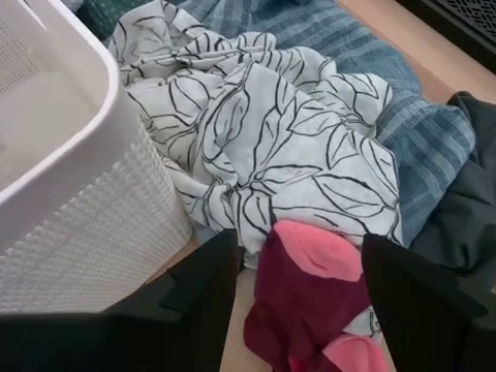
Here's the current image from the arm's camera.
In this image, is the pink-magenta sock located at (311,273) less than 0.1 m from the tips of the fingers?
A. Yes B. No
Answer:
A. Yes
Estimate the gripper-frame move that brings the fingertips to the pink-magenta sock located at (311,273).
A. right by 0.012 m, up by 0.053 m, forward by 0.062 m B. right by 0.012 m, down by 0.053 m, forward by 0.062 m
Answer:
B. right by 0.012 m, down by 0.053 m, forward by 0.062 m
